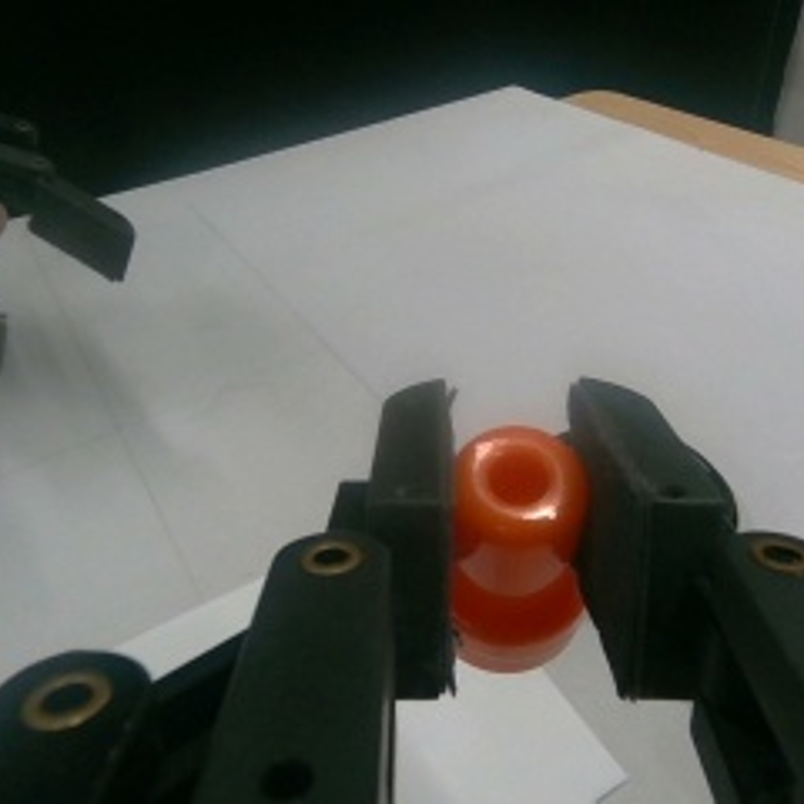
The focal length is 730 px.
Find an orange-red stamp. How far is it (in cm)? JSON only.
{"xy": [517, 544], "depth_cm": 8.9}
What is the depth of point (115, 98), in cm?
53.2
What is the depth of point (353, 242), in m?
0.40
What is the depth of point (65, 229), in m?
0.27
